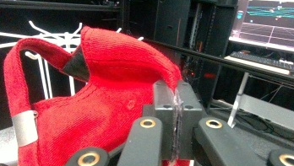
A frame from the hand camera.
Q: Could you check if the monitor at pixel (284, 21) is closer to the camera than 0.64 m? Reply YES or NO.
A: NO
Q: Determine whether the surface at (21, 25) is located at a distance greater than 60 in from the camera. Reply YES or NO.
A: NO
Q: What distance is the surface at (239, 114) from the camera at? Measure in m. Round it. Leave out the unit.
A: 2.06
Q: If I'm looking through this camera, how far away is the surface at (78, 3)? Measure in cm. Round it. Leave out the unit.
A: 128
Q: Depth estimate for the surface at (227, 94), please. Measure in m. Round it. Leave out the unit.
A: 2.19
